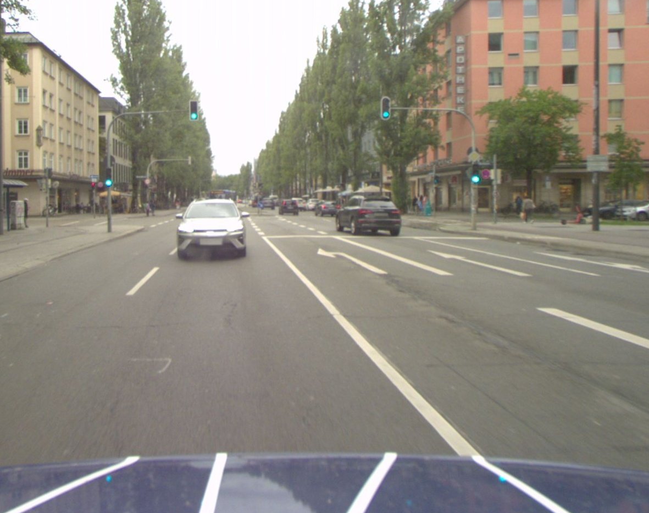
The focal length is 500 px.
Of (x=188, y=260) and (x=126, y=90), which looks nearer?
(x=188, y=260)

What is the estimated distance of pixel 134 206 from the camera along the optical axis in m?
52.9

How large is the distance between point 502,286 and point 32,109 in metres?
44.3

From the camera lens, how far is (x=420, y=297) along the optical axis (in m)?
8.51

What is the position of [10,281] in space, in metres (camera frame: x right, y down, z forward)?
(-6.71, 0.59, 9.66)

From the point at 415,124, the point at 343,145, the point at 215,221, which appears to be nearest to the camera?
the point at 215,221

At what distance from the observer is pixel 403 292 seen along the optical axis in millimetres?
8827

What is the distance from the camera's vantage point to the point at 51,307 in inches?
289

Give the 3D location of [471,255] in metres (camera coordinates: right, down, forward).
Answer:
(3.74, -0.09, 14.75)

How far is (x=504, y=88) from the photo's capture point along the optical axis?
1757 inches

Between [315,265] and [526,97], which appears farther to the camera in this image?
[526,97]

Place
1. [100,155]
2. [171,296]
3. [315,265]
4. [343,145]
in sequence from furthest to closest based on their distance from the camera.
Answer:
[343,145], [100,155], [315,265], [171,296]

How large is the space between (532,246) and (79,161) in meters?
49.4

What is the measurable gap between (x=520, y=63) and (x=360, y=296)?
42.6 metres

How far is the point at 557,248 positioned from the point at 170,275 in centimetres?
1261

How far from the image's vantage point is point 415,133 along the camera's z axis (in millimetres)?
42773

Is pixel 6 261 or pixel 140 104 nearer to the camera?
pixel 6 261

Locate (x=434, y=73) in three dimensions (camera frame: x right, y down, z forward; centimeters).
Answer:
(863, -1518, 4278)

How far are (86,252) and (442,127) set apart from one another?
42442 millimetres

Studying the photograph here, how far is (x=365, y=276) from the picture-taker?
34.0 feet

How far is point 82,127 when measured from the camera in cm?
5245

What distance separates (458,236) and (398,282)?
12.9 meters

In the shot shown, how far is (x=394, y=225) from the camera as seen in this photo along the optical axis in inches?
774
